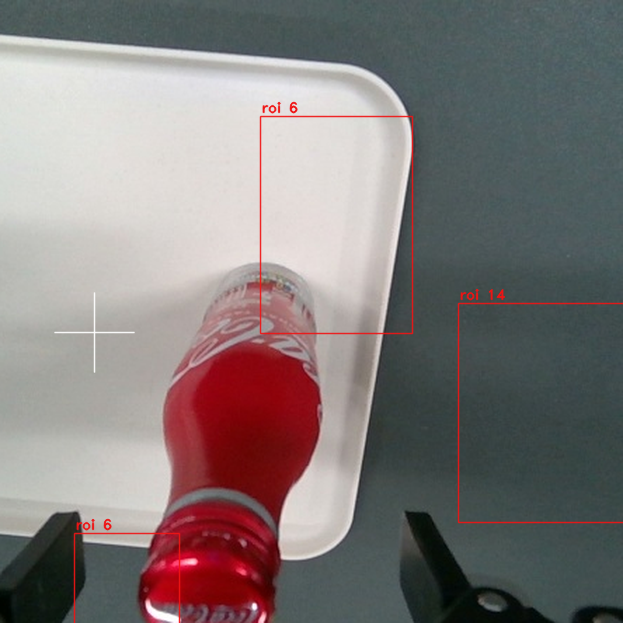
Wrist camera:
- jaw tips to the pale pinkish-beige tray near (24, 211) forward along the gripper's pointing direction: 12.1 cm
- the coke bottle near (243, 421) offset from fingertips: 0.2 cm right, then 3.0 cm up, then 0.1 cm back
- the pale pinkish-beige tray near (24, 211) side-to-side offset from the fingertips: 11.1 cm left
